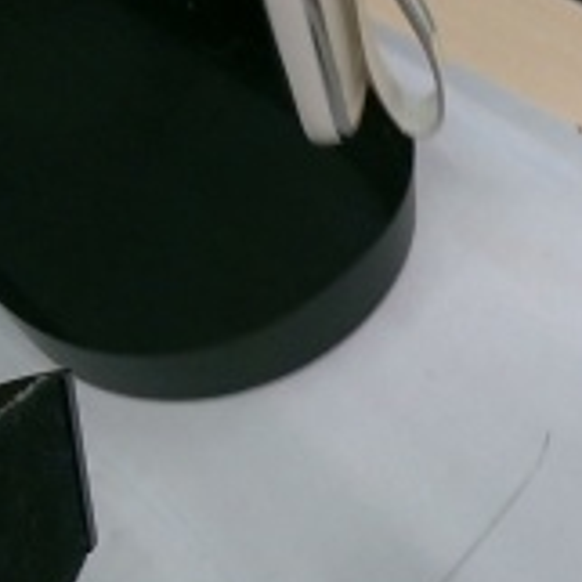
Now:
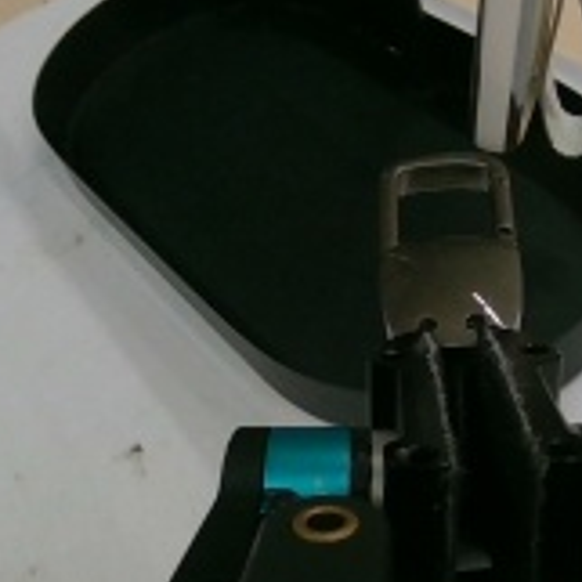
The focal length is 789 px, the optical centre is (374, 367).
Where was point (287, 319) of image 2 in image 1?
[65, 285]
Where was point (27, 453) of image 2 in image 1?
out of view
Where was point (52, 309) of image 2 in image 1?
out of view
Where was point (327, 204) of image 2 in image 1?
[114, 164]
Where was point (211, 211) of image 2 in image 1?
out of view
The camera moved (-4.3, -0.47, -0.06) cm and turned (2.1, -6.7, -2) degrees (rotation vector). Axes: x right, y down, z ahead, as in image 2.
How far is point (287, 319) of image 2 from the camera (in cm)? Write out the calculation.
Same point in image 1: (65, 285)
Lens distortion: small
With the camera's turn undone = (65, 285) rotated by (-2.1, 6.7, 2) degrees = (170, 308)
Disparity in x = 170 - 287 = -117 px
Pixels from centre = 170 - 374 = -204 px
Depth = (focal length * move right - pixels from centre * move ahead) / disparity = (789 * (-4.3) - (-204) * (-0.06)) / (-117) = (-3392.7 - 12.24) / (-117) = -3404.94 / (-117) = 29.1 cm
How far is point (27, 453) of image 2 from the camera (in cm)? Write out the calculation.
Same point in image 1: out of view, so can't triangulate
Depth ~ 28.2 cm
